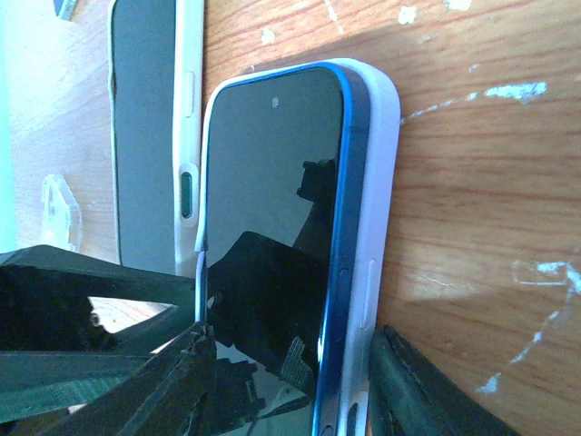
Of the point at (260, 74) and the point at (125, 62), the more distant from the viewpoint is the point at (125, 62).
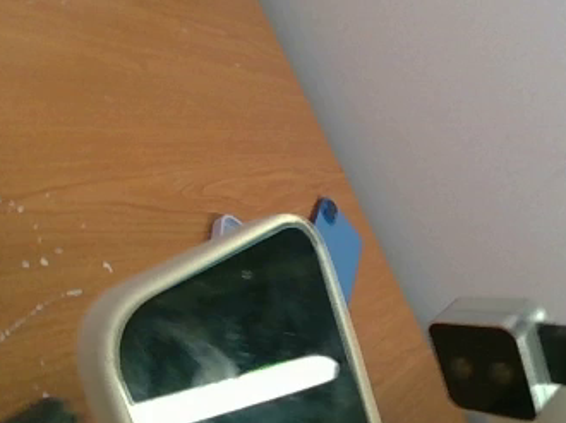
Of the point at (225, 177) and the point at (182, 321), the more distant from the viewpoint is the point at (225, 177).
